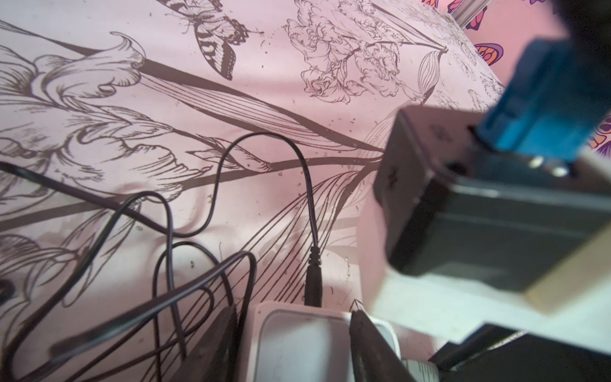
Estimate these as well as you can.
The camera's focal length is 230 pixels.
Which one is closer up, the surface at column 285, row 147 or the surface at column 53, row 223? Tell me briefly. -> Going with the surface at column 53, row 223.
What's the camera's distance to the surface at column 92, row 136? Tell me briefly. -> Looks like 0.102 m.
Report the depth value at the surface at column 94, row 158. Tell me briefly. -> The depth is 0.099 m.
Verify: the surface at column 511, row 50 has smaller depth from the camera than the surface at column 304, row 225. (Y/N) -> N
